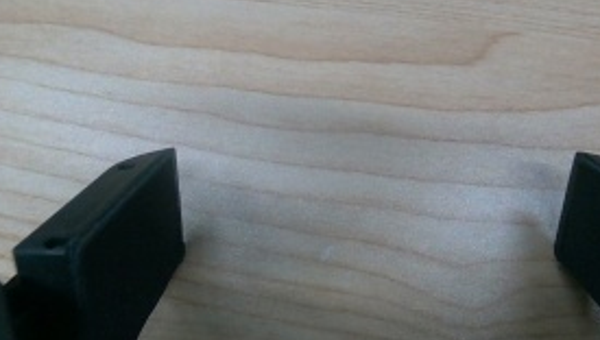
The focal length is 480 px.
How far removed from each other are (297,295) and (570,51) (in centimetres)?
10.2

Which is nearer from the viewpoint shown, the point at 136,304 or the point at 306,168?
the point at 136,304

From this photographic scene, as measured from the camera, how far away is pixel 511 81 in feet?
0.42

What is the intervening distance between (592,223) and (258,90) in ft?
0.29

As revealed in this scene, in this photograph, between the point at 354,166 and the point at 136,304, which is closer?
the point at 136,304

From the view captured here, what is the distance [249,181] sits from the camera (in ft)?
0.42

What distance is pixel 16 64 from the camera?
14.3cm

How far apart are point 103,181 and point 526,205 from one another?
0.10 meters

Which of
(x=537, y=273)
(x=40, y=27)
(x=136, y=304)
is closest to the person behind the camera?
(x=136, y=304)

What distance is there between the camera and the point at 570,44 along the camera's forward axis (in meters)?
0.13

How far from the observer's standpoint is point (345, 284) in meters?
0.12

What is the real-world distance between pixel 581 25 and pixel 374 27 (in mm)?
61

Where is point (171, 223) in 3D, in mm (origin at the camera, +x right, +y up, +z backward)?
(-25, -10, -93)

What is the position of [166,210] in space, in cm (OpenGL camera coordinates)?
(-2.5, -0.8, -9.1)

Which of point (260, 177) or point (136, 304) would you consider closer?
point (136, 304)

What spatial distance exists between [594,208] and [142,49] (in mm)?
123

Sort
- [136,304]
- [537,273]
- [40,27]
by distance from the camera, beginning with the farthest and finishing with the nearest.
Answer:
[40,27], [537,273], [136,304]

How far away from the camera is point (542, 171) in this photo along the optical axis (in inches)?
4.79

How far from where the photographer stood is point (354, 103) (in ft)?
0.43

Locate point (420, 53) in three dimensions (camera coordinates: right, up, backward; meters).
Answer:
(0.035, 0.034, -0.134)

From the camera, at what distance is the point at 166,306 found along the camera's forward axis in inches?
4.78

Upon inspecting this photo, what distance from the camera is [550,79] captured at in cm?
12.9

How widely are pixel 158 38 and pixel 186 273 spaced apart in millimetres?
70
